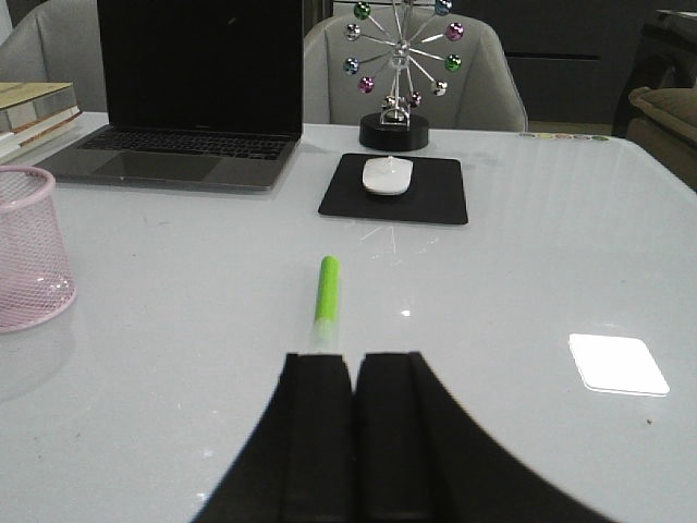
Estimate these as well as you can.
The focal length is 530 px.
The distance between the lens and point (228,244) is 52 centimetres.
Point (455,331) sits 41 centimetres from the camera.
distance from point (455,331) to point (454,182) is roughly 31 centimetres
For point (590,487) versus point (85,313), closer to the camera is point (590,487).
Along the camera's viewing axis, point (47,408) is 34 centimetres out.
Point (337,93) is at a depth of 102 centimetres.
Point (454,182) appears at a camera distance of 67 centimetres.
